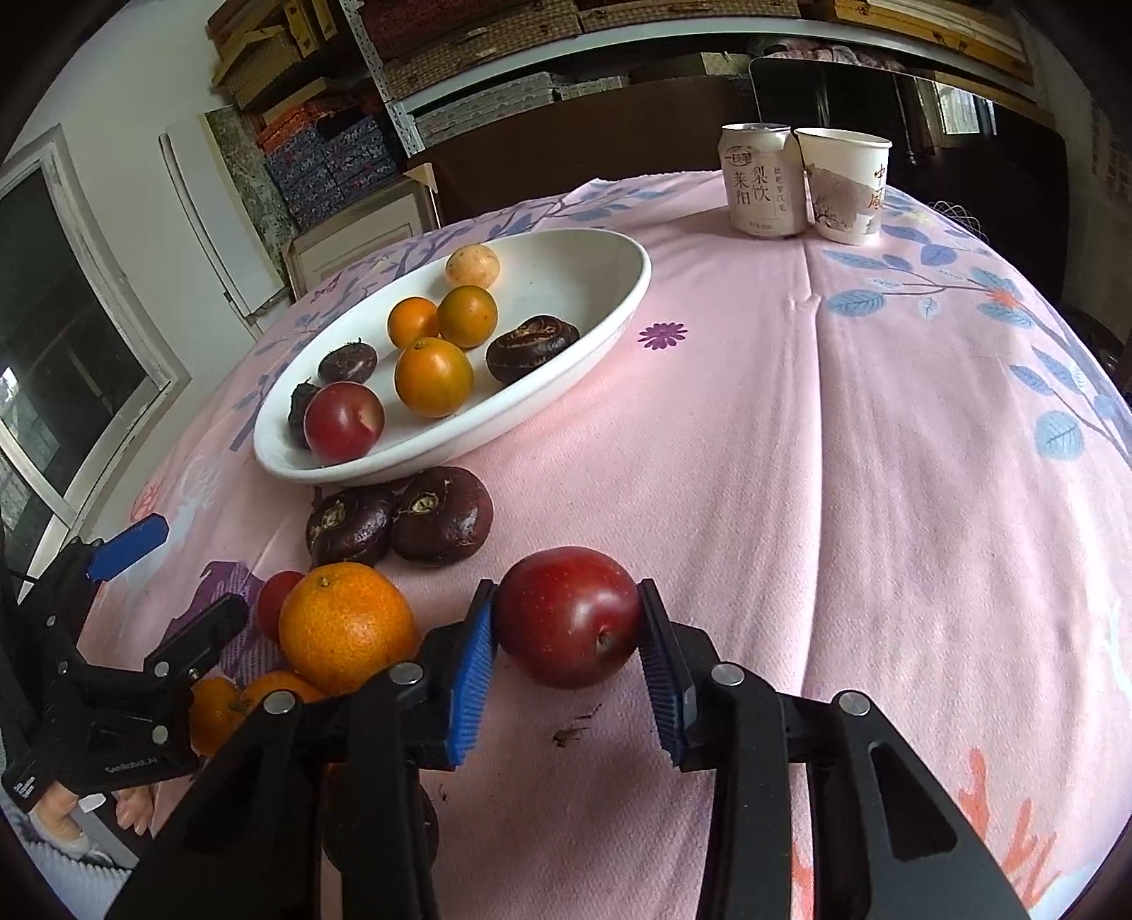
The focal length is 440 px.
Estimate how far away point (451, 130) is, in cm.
88.2
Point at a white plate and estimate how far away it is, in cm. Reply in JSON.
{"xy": [584, 276], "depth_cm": 26.3}
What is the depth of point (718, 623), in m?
0.116
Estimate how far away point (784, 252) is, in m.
0.247
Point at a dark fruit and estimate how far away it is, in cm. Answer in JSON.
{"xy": [567, 614], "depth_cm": 9.8}
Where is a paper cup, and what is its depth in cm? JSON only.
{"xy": [847, 164], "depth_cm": 18.5}
